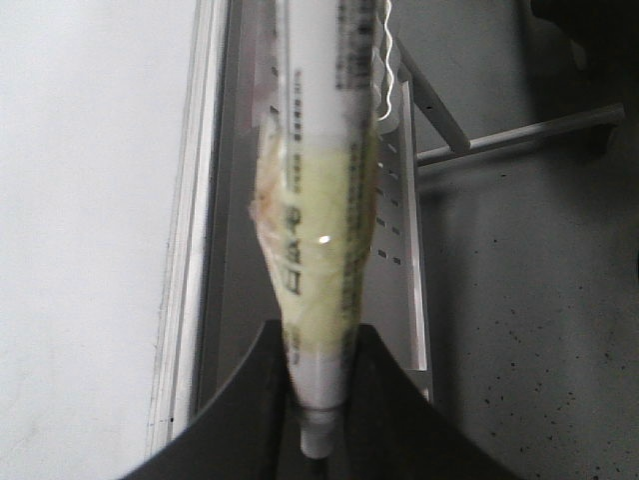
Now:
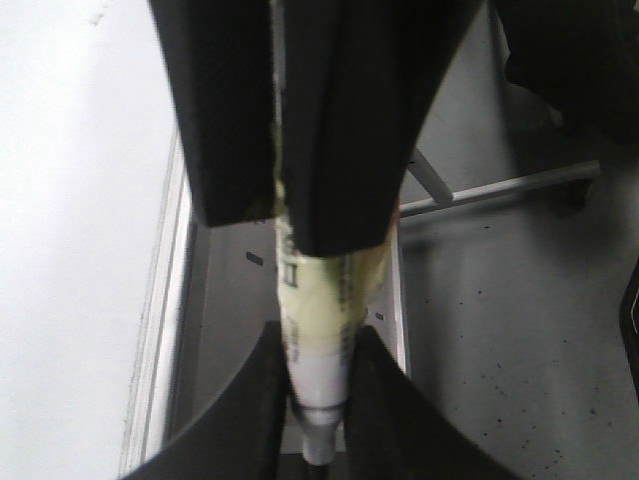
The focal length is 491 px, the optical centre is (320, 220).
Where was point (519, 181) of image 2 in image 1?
[539, 127]
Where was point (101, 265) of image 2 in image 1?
[124, 195]
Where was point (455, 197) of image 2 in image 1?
[472, 145]
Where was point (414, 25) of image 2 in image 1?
moved
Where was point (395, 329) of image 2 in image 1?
[413, 274]
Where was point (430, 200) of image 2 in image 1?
[447, 148]
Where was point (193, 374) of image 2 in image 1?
[220, 304]
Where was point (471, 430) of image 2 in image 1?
[484, 374]
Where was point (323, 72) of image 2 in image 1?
moved
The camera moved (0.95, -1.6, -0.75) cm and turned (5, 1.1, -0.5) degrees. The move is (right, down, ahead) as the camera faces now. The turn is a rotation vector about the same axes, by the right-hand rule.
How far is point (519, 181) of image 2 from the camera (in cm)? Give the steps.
Same point in image 1: (539, 127)
Lens distortion: small
With the camera's turn undone = (539, 127) rotated by (-5, -1.1, 0.5) degrees = (526, 173)
Parallax in y = 173 - 181 = -8 px, too small to triangulate
Depth ~ 101.0 cm
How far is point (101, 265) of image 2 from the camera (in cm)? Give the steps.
Same point in image 1: (124, 195)
Lens distortion: small
With the camera's turn undone = (124, 195) rotated by (-5, -1.1, 0.5) degrees = (113, 236)
Parallax in y = 236 - 265 = -29 px
Pixels from centre = 236 - 220 = 16 px
Depth = (focal length * move down - pixels from centre * move ahead) / parallax = (491 * (-1.6) - 16 * (-0.75)) / (-29) = (-785.6 - (-12)) / (-29) = -773.6 / (-29) = 26.7 cm
